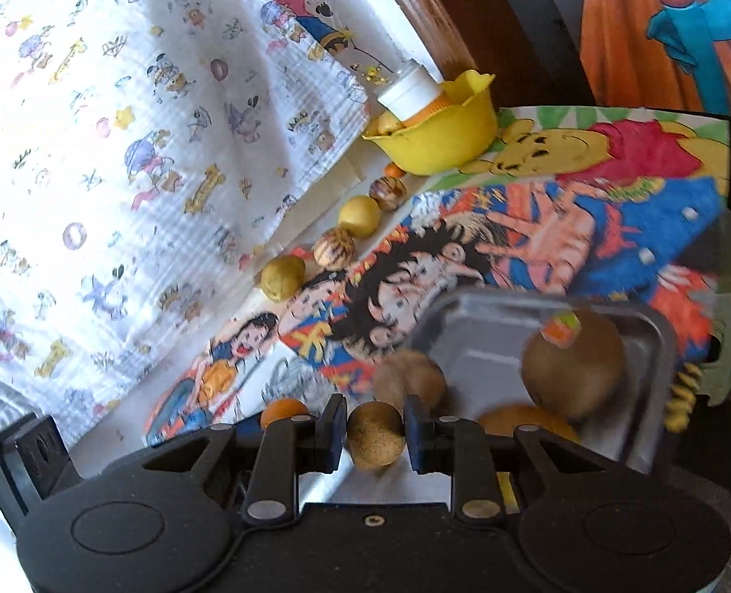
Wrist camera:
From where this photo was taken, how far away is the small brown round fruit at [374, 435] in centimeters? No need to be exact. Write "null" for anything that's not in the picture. Approximately 12 cm
